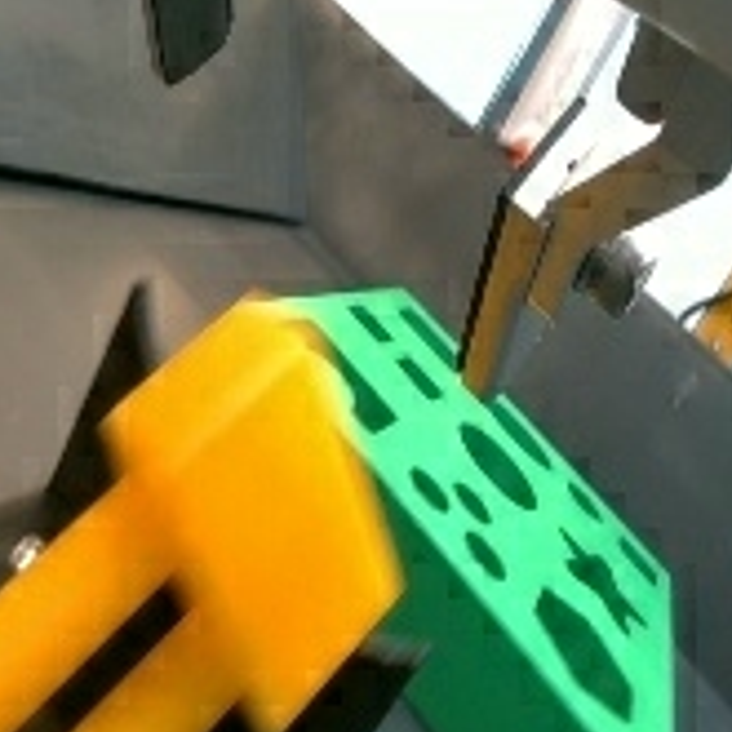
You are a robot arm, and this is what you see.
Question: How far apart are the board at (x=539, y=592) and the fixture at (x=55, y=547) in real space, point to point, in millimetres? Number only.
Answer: 239

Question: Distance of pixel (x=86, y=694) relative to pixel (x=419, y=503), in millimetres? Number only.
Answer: 153

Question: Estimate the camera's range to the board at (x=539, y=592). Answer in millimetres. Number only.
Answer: 323

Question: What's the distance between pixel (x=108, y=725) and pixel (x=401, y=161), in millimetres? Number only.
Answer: 529

